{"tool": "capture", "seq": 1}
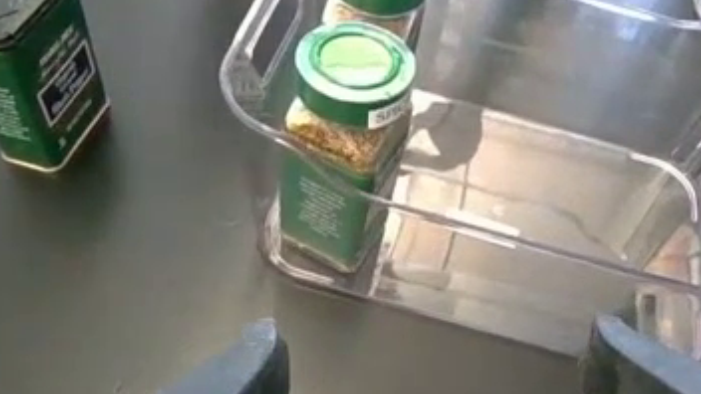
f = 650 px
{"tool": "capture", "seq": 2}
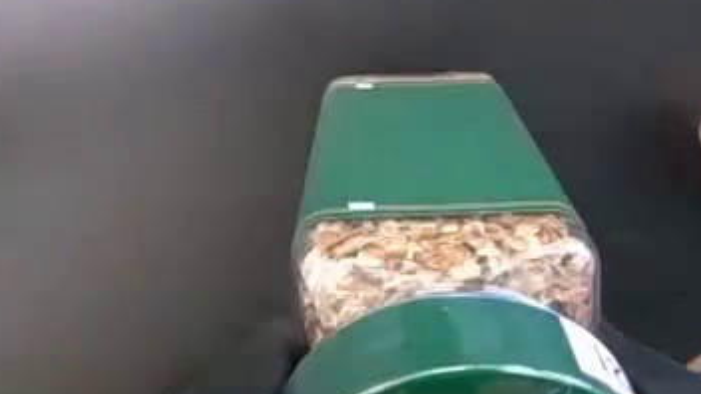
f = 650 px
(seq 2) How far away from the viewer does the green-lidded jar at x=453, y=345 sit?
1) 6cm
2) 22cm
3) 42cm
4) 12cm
1)
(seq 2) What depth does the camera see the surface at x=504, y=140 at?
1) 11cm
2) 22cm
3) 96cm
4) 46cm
1)
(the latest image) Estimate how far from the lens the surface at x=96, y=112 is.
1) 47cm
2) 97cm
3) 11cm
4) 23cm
4)
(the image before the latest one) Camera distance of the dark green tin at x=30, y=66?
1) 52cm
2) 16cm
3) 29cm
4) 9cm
3)
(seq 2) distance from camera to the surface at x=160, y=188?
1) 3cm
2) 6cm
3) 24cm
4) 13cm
3)
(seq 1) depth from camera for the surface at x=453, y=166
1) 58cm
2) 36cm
2)
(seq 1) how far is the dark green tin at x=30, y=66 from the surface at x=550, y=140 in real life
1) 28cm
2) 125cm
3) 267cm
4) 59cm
1)
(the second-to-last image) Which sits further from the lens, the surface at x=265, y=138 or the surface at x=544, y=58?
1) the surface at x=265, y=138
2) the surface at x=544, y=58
2)
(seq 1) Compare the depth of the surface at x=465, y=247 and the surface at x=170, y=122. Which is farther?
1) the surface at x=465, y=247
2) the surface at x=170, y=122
2)
